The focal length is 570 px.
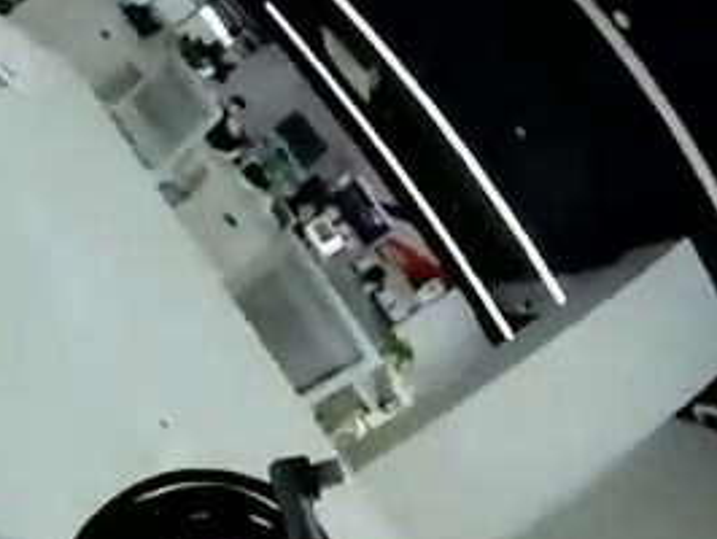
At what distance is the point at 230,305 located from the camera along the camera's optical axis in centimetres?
97.2

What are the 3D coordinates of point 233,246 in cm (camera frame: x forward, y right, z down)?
(233.5, -51.6, -10.2)

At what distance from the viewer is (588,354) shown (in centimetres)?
292.6

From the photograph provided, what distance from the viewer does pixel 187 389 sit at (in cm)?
56.2

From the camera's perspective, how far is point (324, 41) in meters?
4.902

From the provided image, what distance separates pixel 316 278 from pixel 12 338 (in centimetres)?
129.1

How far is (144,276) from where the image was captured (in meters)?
0.657

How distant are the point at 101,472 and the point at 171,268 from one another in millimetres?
479

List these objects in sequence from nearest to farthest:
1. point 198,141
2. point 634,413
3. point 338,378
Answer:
point 338,378 < point 198,141 < point 634,413

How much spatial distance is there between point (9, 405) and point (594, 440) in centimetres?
315.0

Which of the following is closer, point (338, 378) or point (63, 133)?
point (63, 133)

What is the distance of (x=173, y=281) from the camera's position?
0.760 metres

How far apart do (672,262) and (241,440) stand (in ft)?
9.953

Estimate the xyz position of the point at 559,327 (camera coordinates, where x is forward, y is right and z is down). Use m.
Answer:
(3.031, 1.115, 0.294)

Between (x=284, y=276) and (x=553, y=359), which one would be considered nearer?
(x=284, y=276)

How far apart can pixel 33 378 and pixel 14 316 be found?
2.11 inches

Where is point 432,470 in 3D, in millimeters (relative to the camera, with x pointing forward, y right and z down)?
(2872, 401, 1050)

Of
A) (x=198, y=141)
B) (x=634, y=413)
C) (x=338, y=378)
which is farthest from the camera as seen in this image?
(x=634, y=413)

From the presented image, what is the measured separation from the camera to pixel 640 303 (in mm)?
2935

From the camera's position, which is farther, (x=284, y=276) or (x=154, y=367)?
(x=284, y=276)

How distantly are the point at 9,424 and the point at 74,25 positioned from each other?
280.9 centimetres

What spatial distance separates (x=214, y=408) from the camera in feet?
1.962

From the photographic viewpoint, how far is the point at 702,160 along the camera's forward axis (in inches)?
91.74
